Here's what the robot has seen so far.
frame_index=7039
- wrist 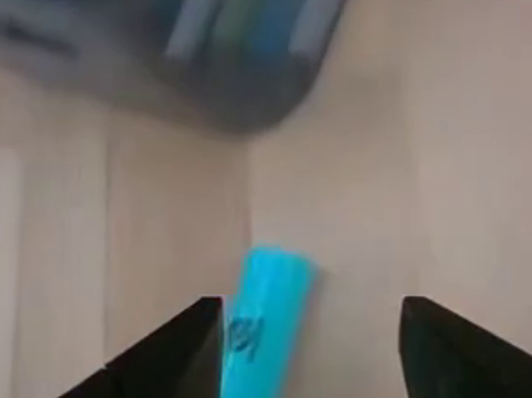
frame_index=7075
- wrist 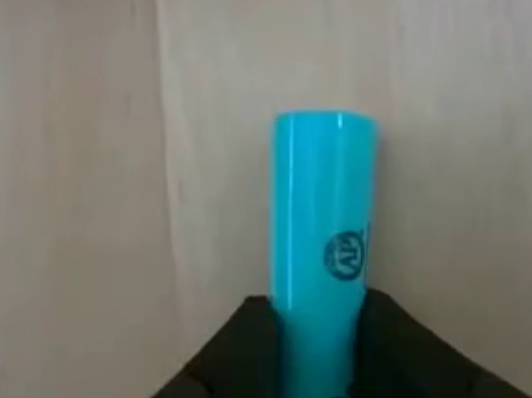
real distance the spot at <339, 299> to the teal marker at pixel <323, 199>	1.6 centimetres
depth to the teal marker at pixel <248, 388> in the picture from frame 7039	14.2 centimetres
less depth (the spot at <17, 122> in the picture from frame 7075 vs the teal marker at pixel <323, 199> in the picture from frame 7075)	the teal marker at pixel <323, 199> in the picture from frame 7075
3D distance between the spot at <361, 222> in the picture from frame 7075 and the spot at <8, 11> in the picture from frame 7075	9.1 centimetres
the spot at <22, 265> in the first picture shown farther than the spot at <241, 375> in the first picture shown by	4.5 centimetres
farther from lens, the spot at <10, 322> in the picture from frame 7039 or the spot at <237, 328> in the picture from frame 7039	the spot at <10, 322> in the picture from frame 7039
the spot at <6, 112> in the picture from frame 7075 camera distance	12.8 centimetres
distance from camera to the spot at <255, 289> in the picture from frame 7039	14.6 centimetres
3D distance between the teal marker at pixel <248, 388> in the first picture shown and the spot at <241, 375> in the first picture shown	0.4 centimetres
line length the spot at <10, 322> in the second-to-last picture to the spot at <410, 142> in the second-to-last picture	13.2 centimetres
